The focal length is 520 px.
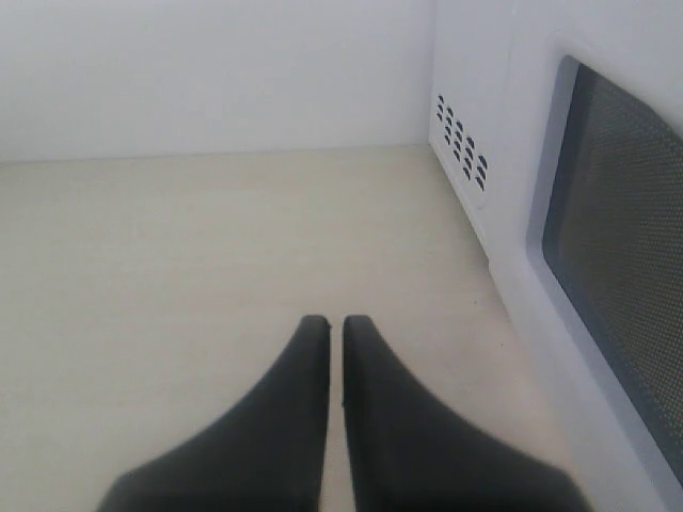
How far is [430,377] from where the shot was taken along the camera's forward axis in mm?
357

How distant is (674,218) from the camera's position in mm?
207

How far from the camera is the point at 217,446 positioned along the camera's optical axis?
0.064 m

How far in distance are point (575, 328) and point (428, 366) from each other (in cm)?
11.0

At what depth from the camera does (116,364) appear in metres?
0.381

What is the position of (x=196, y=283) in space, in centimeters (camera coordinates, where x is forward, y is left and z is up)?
(45.8, 12.4, -4.4)

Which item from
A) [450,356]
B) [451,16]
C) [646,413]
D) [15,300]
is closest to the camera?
[646,413]

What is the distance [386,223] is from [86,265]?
285 mm

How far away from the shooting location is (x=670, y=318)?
0.695 ft

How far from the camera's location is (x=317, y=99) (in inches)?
24.99

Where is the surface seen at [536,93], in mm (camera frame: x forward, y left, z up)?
(318, -118, 84)

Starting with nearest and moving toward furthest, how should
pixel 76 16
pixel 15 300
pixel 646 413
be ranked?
pixel 646 413
pixel 15 300
pixel 76 16

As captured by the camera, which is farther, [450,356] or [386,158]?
[386,158]

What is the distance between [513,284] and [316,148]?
1.187 feet

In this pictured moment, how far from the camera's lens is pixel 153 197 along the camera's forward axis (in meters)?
0.592

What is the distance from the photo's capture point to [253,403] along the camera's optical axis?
79 millimetres

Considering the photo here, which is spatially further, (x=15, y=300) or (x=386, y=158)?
(x=386, y=158)

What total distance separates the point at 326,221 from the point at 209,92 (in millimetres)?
230

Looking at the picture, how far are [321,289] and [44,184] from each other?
1.313 ft

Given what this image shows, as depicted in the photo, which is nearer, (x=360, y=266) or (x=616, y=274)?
(x=616, y=274)

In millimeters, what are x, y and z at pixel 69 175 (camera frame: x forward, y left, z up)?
(648, 329, 70)

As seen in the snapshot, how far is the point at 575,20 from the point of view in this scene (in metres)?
0.265

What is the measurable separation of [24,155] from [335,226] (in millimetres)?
436
